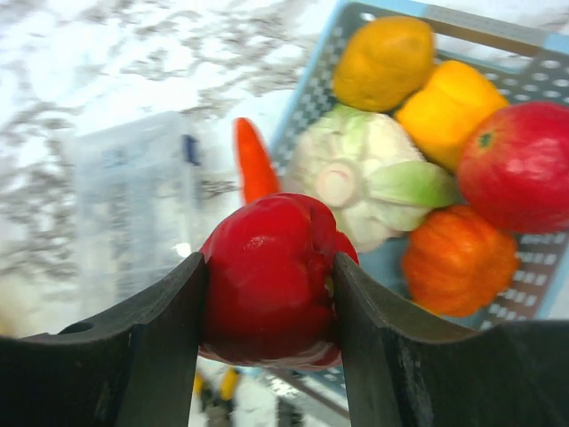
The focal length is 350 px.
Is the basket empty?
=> No, it has produce in it.
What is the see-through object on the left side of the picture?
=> A clear plastic container.
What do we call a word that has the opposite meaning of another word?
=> A word with the opposite meaning is called an antonym.
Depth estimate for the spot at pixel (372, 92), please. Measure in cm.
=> 25.3 cm
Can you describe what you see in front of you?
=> I'm holding a shiny red pepper between my two dark fingers, above a marbled surface. Beyond it is a light blue basket with produce in it, including a cauliflower and several round yellow, orange and red items. To the left there is a clear plastic container, and something long and orange-red that looks like a carrot lies next to the basket.
